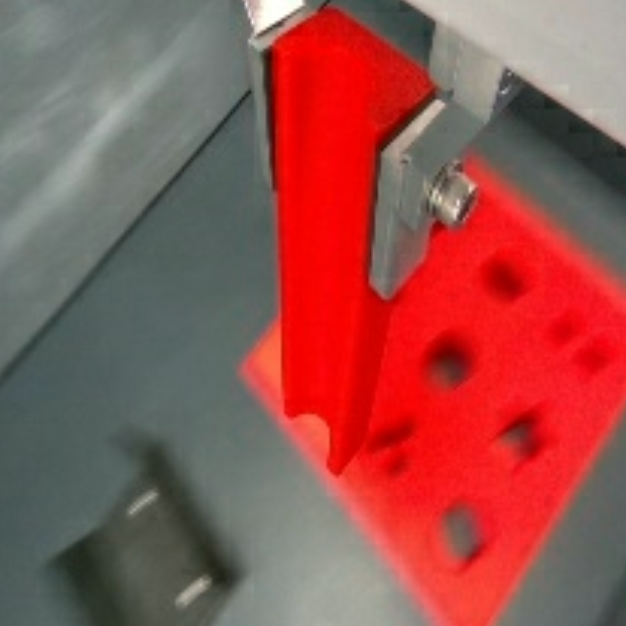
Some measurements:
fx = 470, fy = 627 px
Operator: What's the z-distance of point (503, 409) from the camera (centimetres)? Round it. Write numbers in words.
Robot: thirty-five centimetres
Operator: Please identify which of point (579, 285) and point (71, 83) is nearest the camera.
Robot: point (579, 285)
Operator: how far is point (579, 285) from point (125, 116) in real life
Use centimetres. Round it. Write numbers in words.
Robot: forty-five centimetres
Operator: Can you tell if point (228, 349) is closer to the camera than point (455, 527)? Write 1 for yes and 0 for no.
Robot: 0
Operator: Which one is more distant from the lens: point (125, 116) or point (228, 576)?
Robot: point (125, 116)
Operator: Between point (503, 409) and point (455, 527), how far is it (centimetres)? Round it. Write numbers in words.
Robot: eight centimetres
